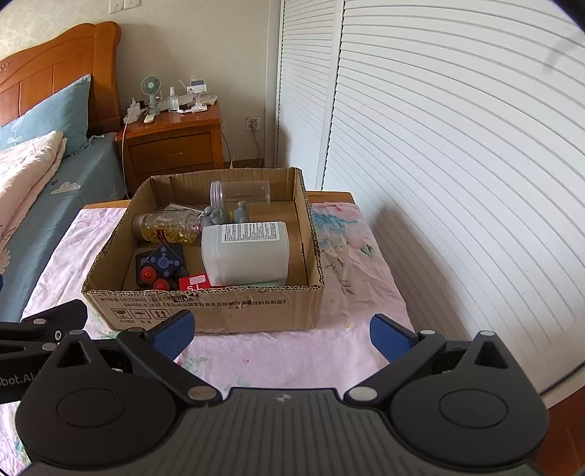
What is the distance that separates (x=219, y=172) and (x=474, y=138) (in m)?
0.391

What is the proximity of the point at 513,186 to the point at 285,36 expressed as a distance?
1285mm

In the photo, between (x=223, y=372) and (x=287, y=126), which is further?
(x=287, y=126)

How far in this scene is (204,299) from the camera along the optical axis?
24.0 centimetres

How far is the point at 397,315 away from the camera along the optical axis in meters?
0.308

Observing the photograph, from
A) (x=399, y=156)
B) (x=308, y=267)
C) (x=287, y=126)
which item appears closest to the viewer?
(x=308, y=267)

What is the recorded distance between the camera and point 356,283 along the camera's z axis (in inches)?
13.60

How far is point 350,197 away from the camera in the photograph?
1.646 ft

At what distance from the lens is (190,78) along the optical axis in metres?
1.165

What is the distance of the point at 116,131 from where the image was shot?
1.049 m

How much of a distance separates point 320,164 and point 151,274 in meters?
0.704

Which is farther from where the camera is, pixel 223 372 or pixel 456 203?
pixel 456 203

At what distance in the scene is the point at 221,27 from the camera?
3.337 feet

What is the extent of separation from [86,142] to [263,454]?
52.51 inches

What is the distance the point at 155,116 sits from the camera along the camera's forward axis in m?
1.074

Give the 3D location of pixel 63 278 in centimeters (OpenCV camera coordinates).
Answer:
(-35.1, 4.3, 32.9)

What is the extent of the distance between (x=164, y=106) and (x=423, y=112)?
121.1cm

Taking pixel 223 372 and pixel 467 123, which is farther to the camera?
pixel 467 123

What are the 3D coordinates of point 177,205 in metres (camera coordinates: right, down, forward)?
(-0.175, -0.076, 0.422)

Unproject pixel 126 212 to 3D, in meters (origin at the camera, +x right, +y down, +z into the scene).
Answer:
(-0.218, -0.055, 0.333)

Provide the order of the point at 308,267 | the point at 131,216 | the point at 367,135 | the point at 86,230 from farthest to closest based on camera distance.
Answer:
1. the point at 367,135
2. the point at 86,230
3. the point at 131,216
4. the point at 308,267

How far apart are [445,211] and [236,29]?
4.476 ft

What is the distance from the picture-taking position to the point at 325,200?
1.595ft
